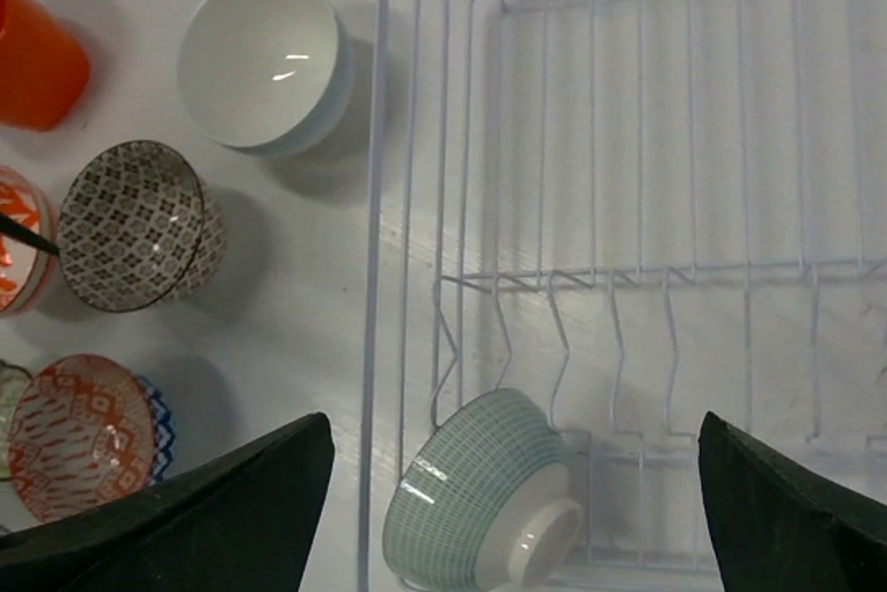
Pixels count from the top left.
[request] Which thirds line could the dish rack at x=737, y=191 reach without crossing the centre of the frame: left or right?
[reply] right
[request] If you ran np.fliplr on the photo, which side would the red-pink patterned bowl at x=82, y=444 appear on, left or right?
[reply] right
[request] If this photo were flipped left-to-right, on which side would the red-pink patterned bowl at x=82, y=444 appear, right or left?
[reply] right
